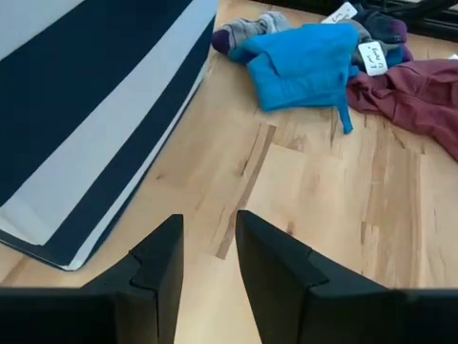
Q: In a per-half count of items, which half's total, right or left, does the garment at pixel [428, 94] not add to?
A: left
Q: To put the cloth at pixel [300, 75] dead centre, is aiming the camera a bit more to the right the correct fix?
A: yes
